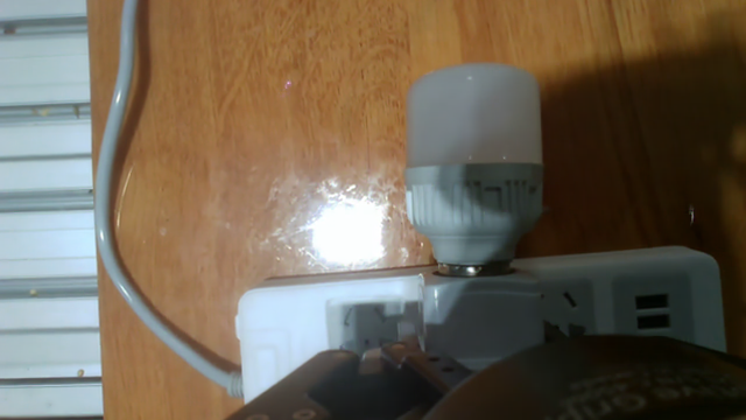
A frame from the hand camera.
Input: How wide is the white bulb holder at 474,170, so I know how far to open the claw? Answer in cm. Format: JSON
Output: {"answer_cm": 4.6}
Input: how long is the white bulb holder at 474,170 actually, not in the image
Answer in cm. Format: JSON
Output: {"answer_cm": 6.7}
